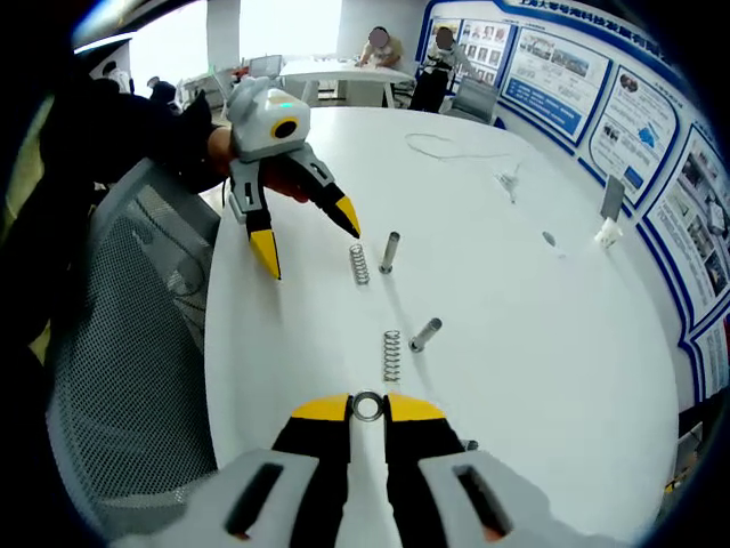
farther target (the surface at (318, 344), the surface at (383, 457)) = The surface at (318, 344).
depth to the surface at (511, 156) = 0.625 m.
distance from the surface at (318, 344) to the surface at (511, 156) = 0.816 m.
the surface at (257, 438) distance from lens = 0.172 m.
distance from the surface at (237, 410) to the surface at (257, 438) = 0.034 m.
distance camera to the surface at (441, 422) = 0.074 m.
